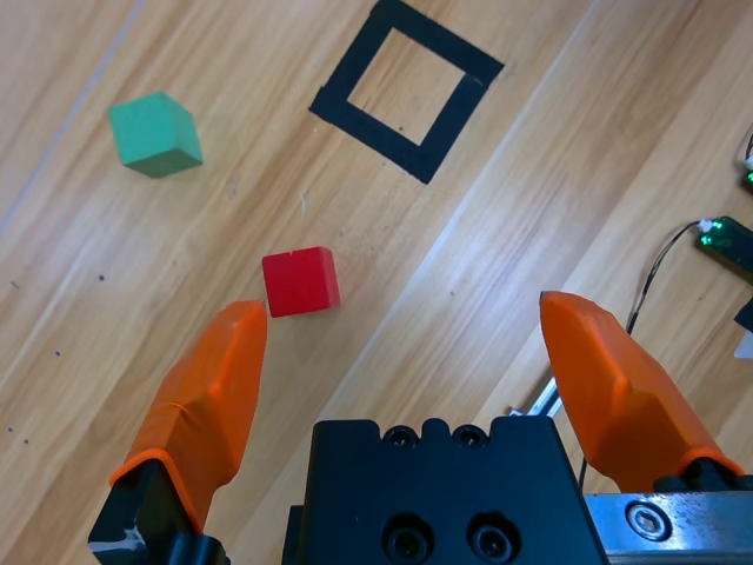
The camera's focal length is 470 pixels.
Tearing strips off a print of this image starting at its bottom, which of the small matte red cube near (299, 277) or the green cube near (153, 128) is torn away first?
The small matte red cube.
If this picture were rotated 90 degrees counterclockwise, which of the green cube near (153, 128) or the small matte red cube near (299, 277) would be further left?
The green cube.
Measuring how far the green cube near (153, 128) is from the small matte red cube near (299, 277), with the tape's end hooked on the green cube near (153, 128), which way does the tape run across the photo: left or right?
Right.
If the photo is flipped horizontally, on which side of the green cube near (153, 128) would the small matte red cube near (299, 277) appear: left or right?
Left.
